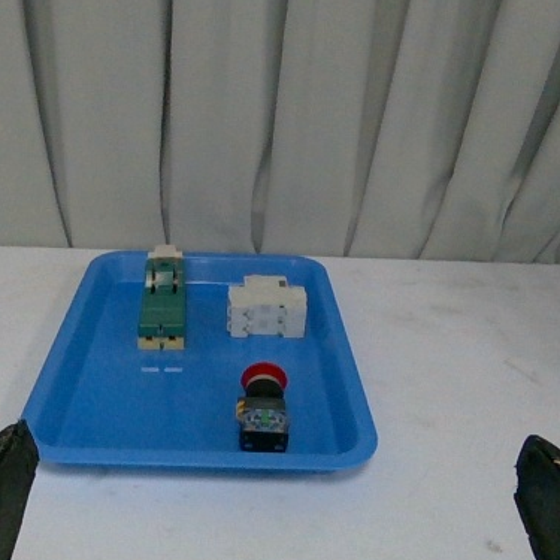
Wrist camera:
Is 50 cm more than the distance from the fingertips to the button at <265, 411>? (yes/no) Yes.
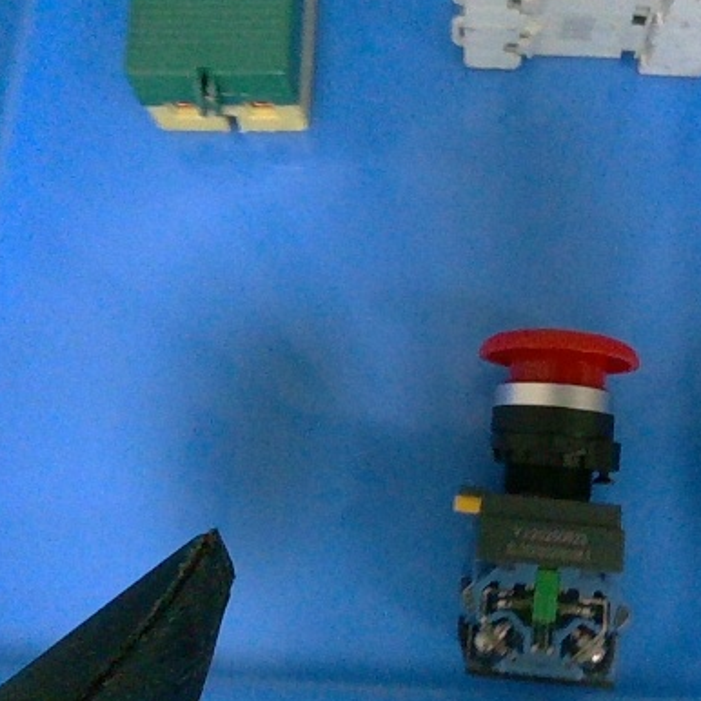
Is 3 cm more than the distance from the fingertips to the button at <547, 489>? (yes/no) No.
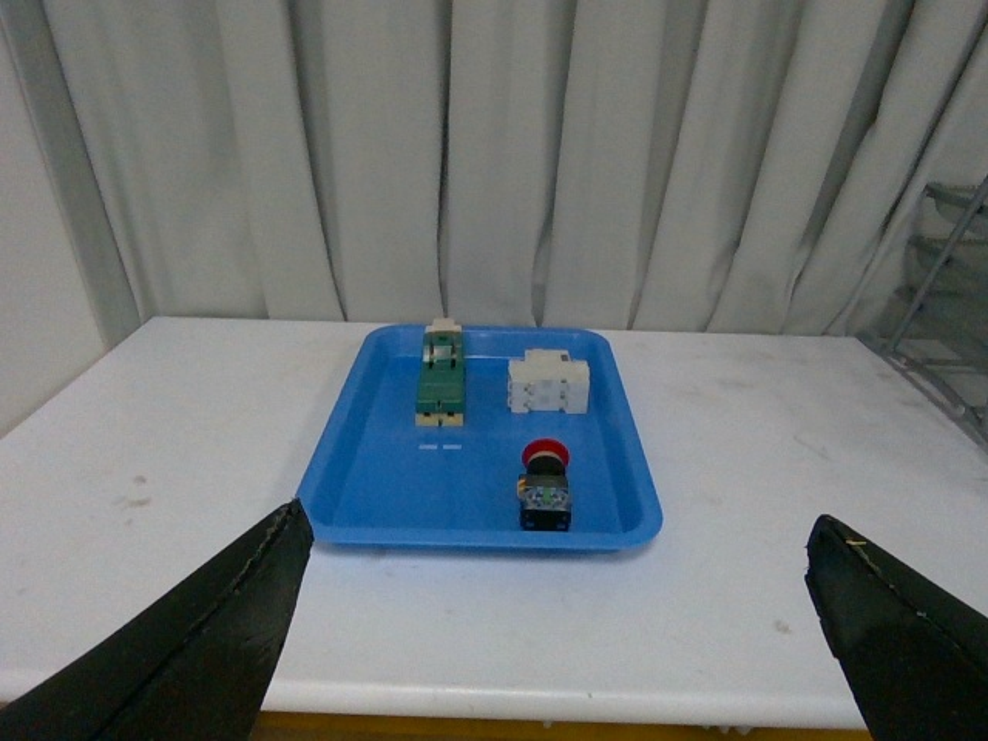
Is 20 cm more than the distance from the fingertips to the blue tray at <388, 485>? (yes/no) No.
